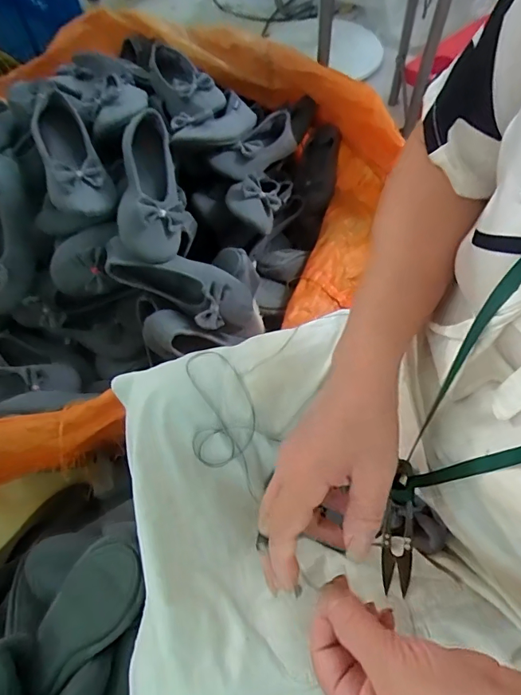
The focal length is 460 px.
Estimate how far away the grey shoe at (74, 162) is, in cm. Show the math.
Opposite edges: (40, 95), (103, 218)
True size across the line of sight ≈ 22.1 cm
Size in pixels = √((103 − 40)² + (218 − 95)²) = 138 px
Distance from the camera = focal length × true size / size in pixels = 460 × 22.1 / 138 = 73.7 cm
